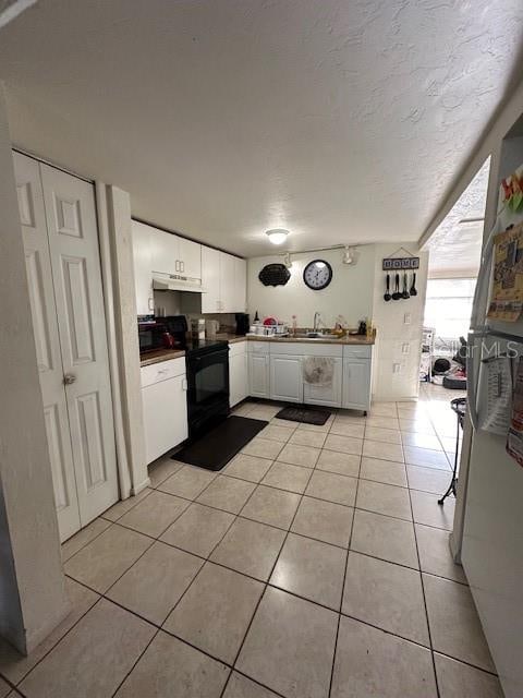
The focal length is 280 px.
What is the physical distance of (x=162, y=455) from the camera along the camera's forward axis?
7.72 ft

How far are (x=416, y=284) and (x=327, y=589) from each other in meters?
3.24

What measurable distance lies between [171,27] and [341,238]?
2.63 metres

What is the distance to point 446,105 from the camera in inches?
41.7

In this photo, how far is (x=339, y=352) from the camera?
3186 mm

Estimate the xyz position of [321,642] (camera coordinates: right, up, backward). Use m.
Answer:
(0.23, -1.12, -1.08)

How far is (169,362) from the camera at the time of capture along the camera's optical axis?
227 centimetres

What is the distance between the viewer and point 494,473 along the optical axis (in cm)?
104

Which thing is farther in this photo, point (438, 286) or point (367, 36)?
point (438, 286)

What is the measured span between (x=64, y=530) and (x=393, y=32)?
2.47m

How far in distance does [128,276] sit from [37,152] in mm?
686

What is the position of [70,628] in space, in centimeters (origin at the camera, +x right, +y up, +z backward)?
(-77, -113, -114)

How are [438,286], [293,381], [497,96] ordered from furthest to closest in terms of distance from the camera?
[438,286] > [293,381] > [497,96]

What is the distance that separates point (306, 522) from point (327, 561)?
0.27 metres

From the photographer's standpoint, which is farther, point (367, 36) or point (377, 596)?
point (377, 596)

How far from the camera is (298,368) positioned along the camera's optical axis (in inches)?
133

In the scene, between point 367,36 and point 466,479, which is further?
point 466,479

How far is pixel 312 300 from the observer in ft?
12.5

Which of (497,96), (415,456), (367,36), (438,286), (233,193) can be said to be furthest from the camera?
(438,286)

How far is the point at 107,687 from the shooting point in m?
0.96

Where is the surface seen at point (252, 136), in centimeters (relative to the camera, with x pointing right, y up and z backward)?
(-4, 93, -123)

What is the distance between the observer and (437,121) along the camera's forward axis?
1.15m

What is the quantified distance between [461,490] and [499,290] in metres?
1.00
